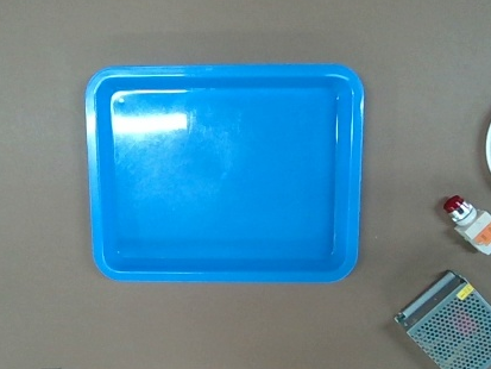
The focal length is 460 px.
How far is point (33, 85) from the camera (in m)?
0.578
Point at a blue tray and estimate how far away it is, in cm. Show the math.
Location: (226, 167)
Edges: (88, 173), (360, 173)
Size in the image = 360 - 88 = 272 px
Physical size ~ 33.2 cm
Distance = focal length * physical size / size in the image = 460 * 33.2 / 272 = 56.1 cm
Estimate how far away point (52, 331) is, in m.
0.630
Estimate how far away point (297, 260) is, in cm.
60.2
